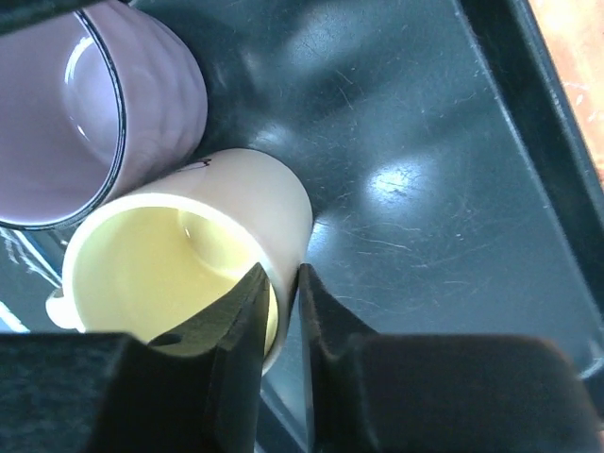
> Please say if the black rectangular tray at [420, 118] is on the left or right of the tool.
Right
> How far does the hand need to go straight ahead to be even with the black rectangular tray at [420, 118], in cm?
7.7 cm
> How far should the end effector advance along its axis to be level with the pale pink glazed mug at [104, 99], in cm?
8.6 cm
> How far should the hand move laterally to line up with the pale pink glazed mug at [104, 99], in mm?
93 mm left
